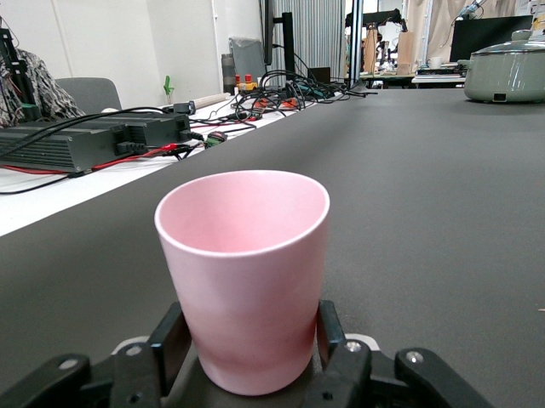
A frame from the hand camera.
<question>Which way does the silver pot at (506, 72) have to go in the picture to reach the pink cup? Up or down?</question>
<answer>down</answer>
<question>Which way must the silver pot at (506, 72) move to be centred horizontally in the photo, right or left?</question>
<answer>left</answer>
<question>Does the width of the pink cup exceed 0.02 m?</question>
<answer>yes</answer>
